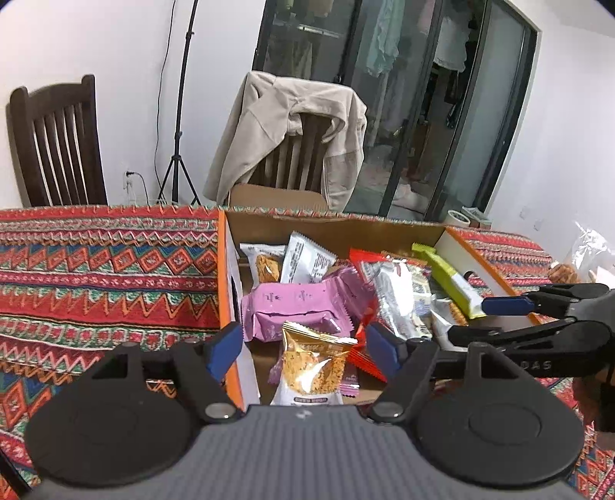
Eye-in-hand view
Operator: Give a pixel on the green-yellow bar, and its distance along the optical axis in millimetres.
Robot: (454,284), 309 millimetres
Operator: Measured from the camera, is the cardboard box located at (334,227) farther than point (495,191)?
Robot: no
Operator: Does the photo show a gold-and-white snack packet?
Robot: yes
